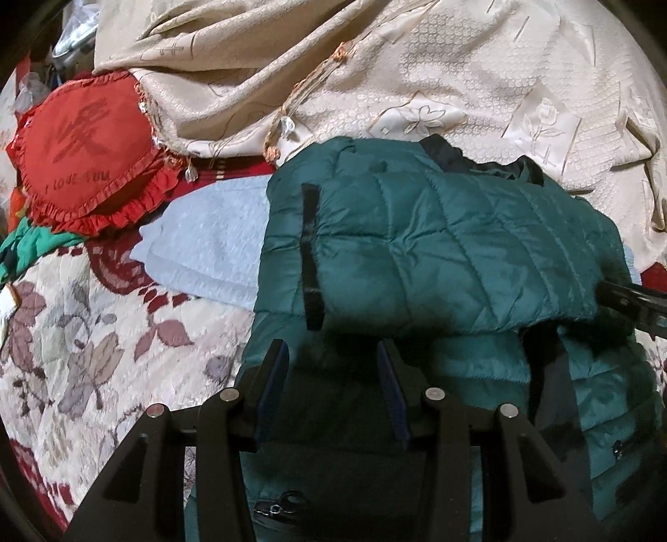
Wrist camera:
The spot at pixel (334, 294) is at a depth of 14.0 cm.
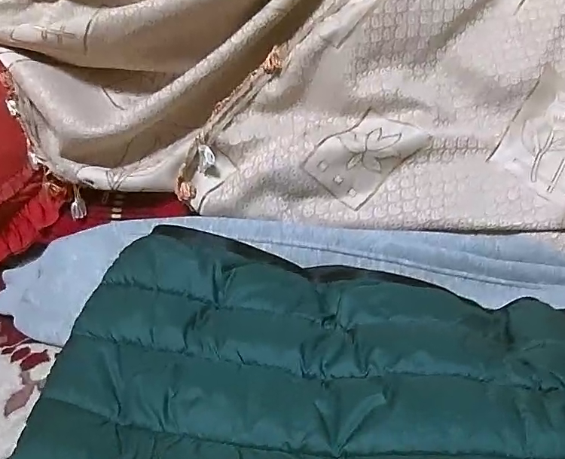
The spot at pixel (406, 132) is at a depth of 48.7 cm.
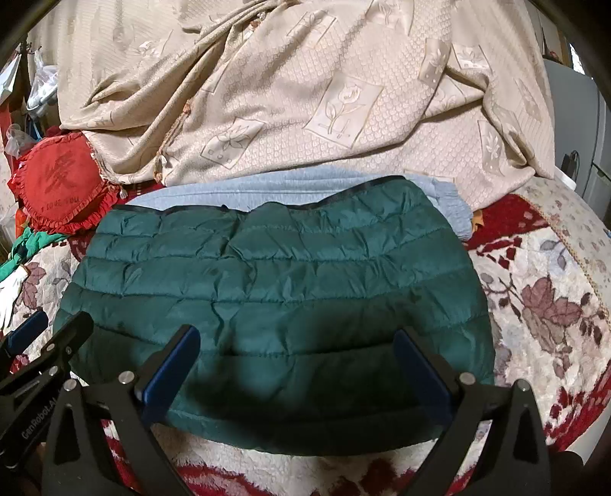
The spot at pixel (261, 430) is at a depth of 11.2 cm.
